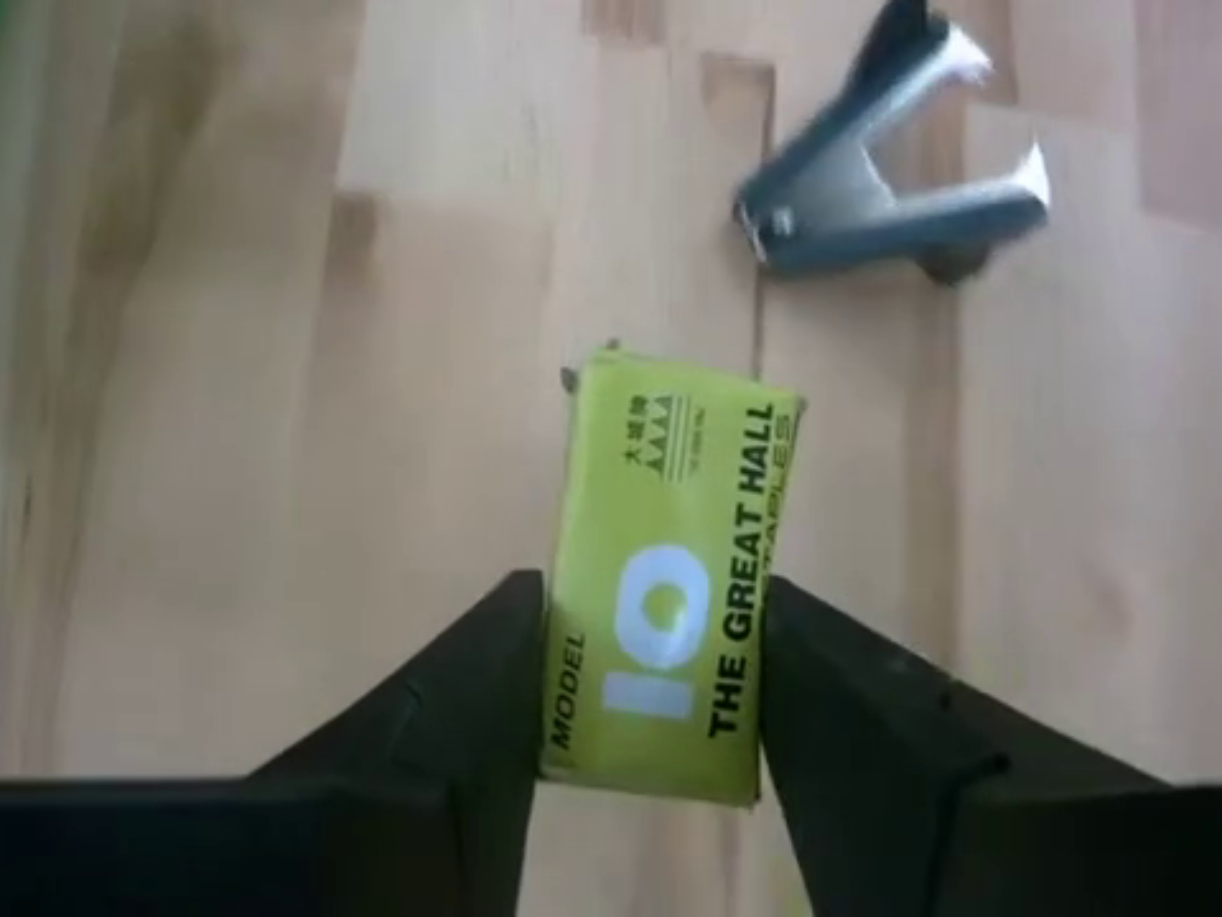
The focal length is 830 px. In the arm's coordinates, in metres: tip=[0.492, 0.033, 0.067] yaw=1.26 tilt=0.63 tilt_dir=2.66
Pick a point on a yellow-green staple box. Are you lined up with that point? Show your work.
Yellow-green staple box: at (668, 574)
Spot straight below the gripper: (648, 612)
Offset right in the picture ≈ -0.001 m
Offset up in the picture ≈ 0.003 m
Picture right, in the arm's axes = (cos(yaw), sin(yaw)) = (cos(1.26), sin(1.26)) = (0.306, 0.952)
Picture up, in the arm's axes = (-sin(yaw), cos(yaw)) = (-0.952, 0.306)
Move = offset right × picture right + offset up × picture up = -0.001 × (0.306, 0.952) + 0.003 × (-0.952, 0.306) = (-0.003, 0.000) m
Goal = tip + move = (0.492, 0.033) + (-0.003, 0.000) = (0.489, 0.033) m
Distance to move = √((-0.003)² + 0.000²) = 0.003 m
Lined up (within 0.02 m)? 0.003 < 0.02, so yes
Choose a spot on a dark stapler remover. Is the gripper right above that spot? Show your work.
Dark stapler remover: at (833, 199)
Spot straight below the gripper: (648, 612)
Offset right in the picture ≈ 0.049 m
Offset up in the picture ≈ 0.089 m
Picture right, in the arm's axes = (cos(yaw), sin(yaw)) = (cos(1.26), sin(1.26)) = (0.306, 0.952)
Picture up, in the arm's axes = (-sin(yaw), cos(yaw)) = (-0.952, 0.306)
Move = offset right × picture right + offset up × picture up = 0.049 × (0.306, 0.952) + 0.089 × (-0.952, 0.306) = (-0.070, 0.074) m
Goal = tip + move = (0.492, 0.033) + (-0.070, 0.074) = (0.422, 0.107) m
Distance to move = √((-0.070)² + 0.074²) = 0.102 m
Lined up (within 0.02 m)? 0.102 ≥ 0.02, so no
